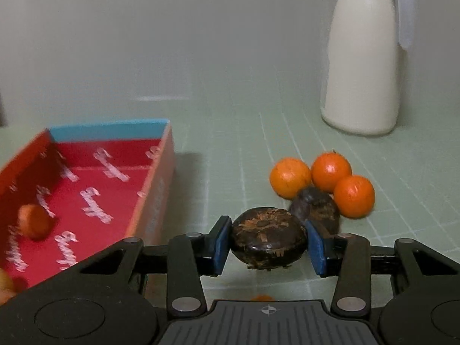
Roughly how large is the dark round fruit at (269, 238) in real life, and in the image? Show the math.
Real size ≈ 3.5 cm
Edge pixels: (231, 238), (306, 238)
Size in pixels = 306 - 231 = 75 px
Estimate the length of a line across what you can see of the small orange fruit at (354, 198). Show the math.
Real size ≈ 3.8 cm
Edge pixels: (354, 175), (354, 218)
Size in pixels = 218 - 175 = 43 px
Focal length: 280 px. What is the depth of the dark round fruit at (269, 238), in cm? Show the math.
Distance from the camera = focal length × real size / size in pixels = 280 × 3.5 / 75 = 13.1 cm
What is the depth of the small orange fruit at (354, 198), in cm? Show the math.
Distance from the camera = focal length × real size / size in pixels = 280 × 3.8 / 43 = 24.7 cm
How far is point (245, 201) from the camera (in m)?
0.27
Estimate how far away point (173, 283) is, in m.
0.07
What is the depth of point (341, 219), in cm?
24.5
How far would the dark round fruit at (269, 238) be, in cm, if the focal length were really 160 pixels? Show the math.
Distance from the camera = focal length × real size / size in pixels = 160 × 3.5 / 75 = 7.5 cm
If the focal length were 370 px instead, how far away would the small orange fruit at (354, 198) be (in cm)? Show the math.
Distance from the camera = focal length × real size / size in pixels = 370 × 3.8 / 43 = 32.7 cm
